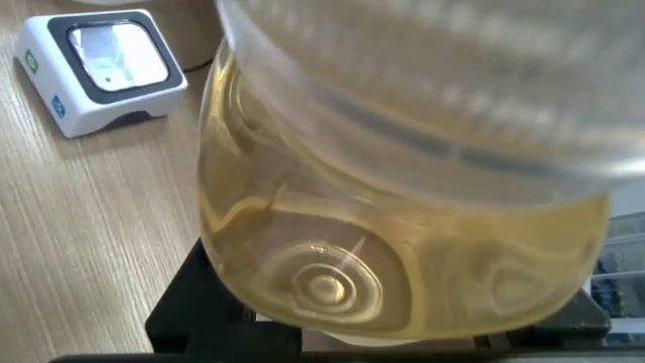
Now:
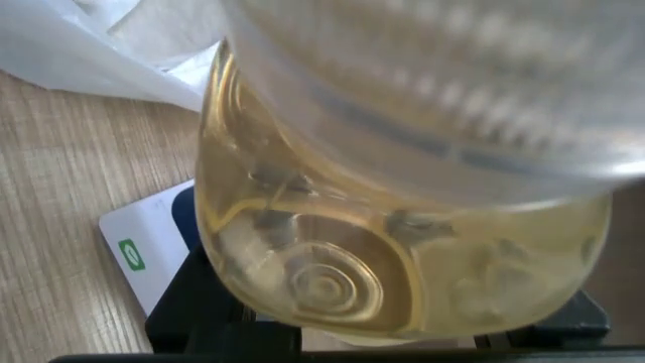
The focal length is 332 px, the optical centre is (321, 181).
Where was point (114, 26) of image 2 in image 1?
out of view
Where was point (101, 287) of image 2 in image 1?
[23, 95]
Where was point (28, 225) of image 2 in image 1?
out of view
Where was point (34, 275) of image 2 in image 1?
out of view
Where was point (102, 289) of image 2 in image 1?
[24, 96]
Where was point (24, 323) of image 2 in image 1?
out of view
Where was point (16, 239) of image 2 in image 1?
out of view
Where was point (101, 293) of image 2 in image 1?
[23, 98]
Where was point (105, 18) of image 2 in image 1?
out of view
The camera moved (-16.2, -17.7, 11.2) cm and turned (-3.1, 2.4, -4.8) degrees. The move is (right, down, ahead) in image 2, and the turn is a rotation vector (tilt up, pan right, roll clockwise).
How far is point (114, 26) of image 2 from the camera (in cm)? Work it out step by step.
Same point in image 1: out of view, so can't triangulate
Estimated depth ≈ 20.6 cm
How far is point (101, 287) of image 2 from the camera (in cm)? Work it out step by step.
Same point in image 1: (23, 95)
Lens distortion: small
With the camera's turn undone = (23, 95) rotated by (3.1, -2.4, 4.8) degrees = (1, 45)
Parallax in y = 45 - 287 = -242 px
Pixels from centre = 45 - 181 = -136 px
Depth = (focal length · move down - pixels from centre · move ahead) / parallax = (332 · (-17.7) - (-136) · 11.2) / (-242) = (-5876.4 - (-1523.2)) / (-242) = -4353.2 / (-242) = 18.0 cm
